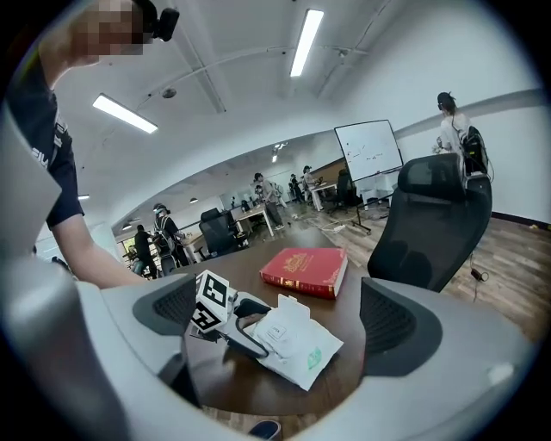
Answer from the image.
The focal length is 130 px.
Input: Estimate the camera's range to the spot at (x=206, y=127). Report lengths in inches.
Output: 103.4
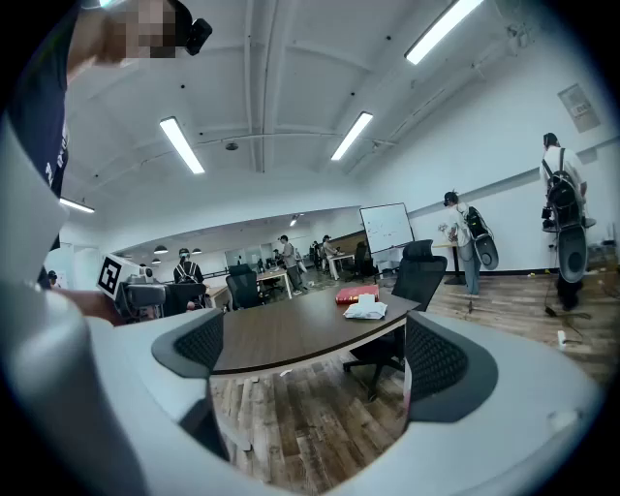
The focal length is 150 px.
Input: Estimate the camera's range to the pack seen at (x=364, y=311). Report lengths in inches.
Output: 26.3
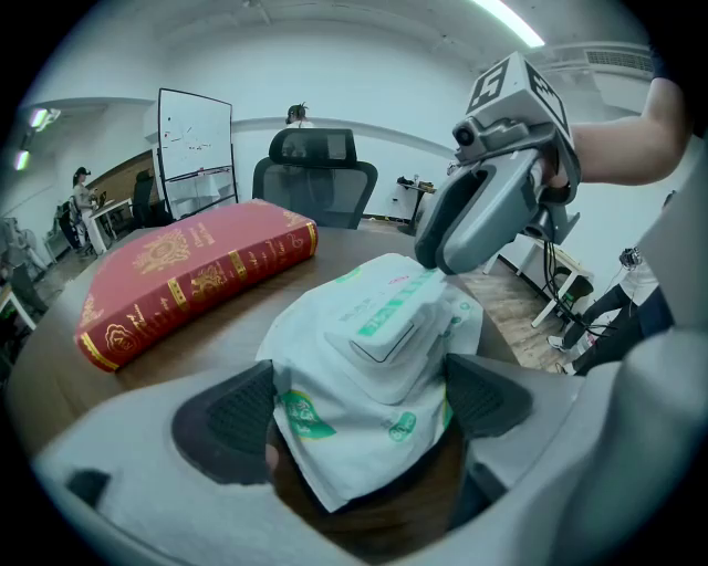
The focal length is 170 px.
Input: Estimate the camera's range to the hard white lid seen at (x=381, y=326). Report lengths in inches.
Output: 3.7
